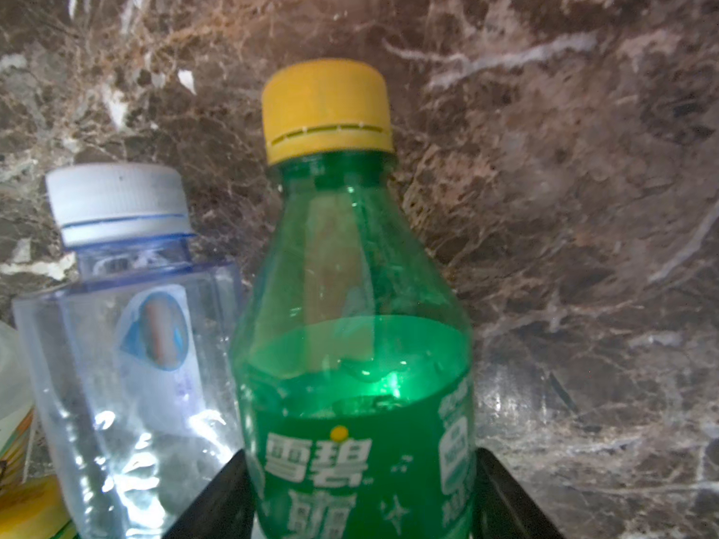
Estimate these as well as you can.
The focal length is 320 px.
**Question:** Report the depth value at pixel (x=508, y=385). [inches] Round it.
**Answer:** Around 4 inches.

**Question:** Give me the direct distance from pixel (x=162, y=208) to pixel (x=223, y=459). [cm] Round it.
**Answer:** Around 7 centimetres.

